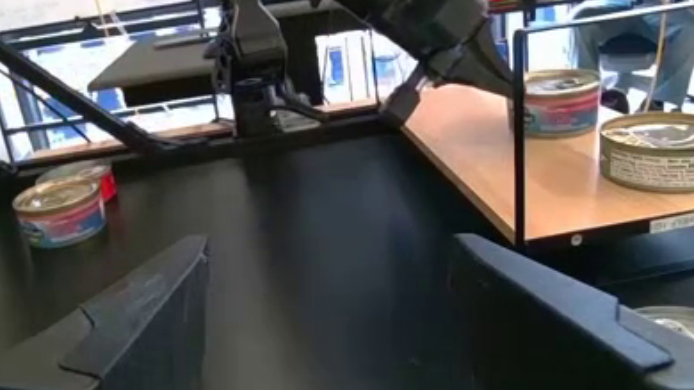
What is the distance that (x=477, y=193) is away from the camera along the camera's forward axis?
1.526ft

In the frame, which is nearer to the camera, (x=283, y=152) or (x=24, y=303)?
(x=24, y=303)

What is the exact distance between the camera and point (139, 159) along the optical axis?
2.392 ft

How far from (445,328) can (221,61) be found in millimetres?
464

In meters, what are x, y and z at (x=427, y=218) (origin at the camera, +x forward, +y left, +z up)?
(0.533, -0.070, -0.020)

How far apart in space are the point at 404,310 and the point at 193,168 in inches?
16.23

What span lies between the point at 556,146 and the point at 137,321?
515 mm

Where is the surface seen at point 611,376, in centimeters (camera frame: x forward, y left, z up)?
(6.7, -2.8, -1.9)

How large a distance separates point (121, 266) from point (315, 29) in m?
0.57

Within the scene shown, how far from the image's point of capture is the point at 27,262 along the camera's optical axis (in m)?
0.52

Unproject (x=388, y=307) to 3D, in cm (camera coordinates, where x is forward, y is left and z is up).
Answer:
(41.1, -2.7, -7.7)

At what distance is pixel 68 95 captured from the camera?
0.66 meters

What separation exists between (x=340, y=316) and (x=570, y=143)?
27.7cm

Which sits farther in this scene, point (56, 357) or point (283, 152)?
point (283, 152)

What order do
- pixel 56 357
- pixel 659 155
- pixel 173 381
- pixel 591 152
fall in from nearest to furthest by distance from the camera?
pixel 56 357 → pixel 173 381 → pixel 659 155 → pixel 591 152

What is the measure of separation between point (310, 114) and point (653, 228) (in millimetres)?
452

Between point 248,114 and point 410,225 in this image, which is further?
point 248,114

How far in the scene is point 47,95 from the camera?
668 millimetres

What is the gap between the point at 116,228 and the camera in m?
0.57

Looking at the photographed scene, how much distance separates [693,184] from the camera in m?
0.42

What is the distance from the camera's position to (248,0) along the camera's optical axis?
26.74 inches

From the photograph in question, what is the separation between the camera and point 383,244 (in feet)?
1.62

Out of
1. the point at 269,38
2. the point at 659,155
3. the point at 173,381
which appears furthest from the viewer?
the point at 269,38
